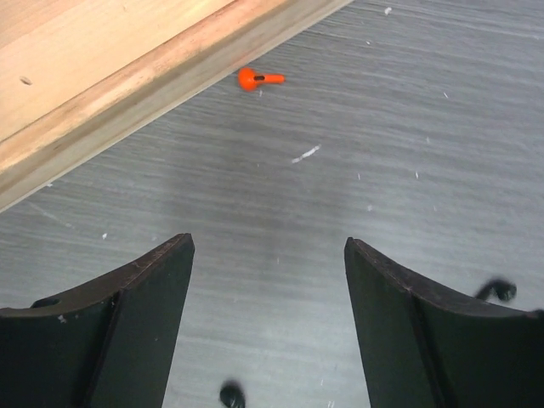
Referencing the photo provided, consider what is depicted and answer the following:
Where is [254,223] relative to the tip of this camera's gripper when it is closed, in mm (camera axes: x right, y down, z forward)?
(-11, -4, 94)

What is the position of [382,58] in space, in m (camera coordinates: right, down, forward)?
(0.081, -0.108, 0.243)

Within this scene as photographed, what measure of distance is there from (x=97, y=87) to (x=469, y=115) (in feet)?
0.830

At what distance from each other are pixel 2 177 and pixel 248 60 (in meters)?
0.175

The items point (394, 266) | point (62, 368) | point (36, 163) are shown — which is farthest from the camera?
point (36, 163)

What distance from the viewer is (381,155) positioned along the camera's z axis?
0.243 metres

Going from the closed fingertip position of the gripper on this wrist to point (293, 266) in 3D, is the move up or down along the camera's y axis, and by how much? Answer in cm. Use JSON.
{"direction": "down", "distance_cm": 2.8}

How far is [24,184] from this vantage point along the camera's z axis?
0.730ft

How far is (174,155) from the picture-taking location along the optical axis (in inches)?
9.57

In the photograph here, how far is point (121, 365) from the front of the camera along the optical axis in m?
0.081

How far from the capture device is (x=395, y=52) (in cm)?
24.3

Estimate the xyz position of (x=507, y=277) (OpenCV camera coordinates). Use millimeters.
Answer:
(173, 53, 243)

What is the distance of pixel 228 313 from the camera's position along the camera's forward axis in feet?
0.797

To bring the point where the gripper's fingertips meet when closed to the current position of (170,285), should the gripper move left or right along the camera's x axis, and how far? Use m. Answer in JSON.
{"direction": "left", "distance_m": 0.034}

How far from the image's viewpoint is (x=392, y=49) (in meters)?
0.243

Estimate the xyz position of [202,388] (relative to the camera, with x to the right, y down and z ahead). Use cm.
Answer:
(-5.1, 13.4, 24.3)

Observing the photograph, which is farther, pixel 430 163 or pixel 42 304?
pixel 430 163

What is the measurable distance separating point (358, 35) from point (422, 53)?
4.9cm

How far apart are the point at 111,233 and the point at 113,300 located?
184mm

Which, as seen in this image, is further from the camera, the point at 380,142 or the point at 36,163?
the point at 380,142

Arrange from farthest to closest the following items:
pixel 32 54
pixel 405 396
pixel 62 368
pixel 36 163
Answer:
pixel 32 54 > pixel 36 163 > pixel 405 396 > pixel 62 368

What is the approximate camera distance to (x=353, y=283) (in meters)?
0.133

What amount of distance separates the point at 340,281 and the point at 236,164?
11.4 centimetres

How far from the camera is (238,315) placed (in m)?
0.243

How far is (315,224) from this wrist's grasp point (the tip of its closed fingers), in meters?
0.100

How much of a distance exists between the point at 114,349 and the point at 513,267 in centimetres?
27.2

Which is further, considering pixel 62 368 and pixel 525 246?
pixel 525 246
